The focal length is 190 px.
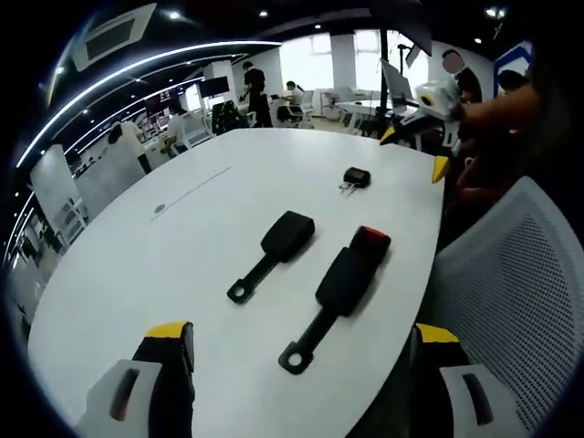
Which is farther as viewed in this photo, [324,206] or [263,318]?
[324,206]

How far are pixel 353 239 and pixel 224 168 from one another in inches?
17.67

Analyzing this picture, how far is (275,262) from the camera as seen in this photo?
26.1 centimetres

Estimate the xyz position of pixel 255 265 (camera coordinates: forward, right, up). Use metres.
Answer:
(0.256, -0.062, -0.047)

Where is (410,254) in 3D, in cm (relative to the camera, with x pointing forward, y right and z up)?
(25.1, 16.1, -3.3)

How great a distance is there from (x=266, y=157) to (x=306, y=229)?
0.367 meters

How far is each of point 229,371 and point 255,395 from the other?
0.130 ft

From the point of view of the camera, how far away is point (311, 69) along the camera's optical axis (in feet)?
11.283

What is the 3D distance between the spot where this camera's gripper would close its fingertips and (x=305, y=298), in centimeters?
10.7

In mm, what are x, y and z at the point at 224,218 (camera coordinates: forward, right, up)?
(346, -142, 25)

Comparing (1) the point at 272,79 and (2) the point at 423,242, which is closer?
(2) the point at 423,242

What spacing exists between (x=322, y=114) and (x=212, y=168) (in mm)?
4246

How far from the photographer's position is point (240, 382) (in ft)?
0.492

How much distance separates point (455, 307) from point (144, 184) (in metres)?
0.946

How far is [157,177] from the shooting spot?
59.3 cm

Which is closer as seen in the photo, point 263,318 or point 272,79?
point 263,318

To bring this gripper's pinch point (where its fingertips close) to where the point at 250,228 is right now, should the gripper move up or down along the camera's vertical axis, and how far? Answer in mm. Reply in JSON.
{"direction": "up", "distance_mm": 64}

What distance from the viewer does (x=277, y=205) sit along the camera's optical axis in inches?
14.00

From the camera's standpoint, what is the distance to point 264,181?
43.2cm

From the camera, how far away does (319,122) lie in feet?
11.854

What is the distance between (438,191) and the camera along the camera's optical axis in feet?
1.201

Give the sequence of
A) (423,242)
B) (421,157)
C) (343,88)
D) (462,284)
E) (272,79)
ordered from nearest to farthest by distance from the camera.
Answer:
(462,284) < (423,242) < (421,157) < (343,88) < (272,79)

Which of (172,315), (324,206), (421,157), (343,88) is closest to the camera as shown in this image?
(172,315)

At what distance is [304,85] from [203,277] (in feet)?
16.734

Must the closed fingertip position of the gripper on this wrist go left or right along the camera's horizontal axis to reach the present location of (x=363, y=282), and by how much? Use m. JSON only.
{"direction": "right", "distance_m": 0.067}

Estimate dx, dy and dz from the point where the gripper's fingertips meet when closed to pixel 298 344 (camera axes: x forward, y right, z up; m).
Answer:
(0.060, -0.005, -0.058)

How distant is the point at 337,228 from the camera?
300 millimetres
